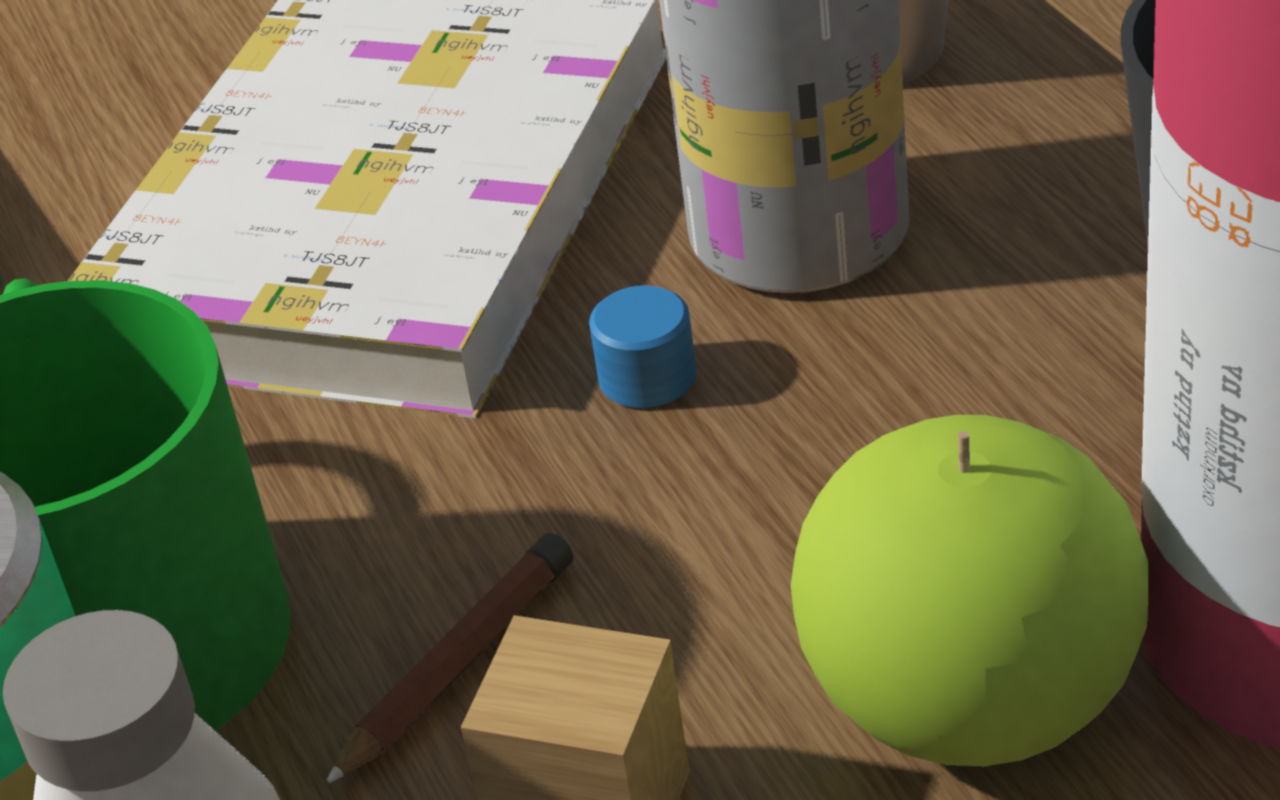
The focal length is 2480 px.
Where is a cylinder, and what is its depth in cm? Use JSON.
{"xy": [643, 346], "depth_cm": 67.6}
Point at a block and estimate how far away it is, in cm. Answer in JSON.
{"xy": [577, 717], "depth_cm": 54.6}
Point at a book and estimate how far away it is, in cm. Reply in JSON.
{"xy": [386, 189], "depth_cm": 74.1}
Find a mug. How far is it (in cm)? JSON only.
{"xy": [164, 514], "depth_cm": 57.3}
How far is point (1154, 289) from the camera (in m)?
0.53
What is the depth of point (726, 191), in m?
0.70
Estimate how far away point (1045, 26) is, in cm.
81.4
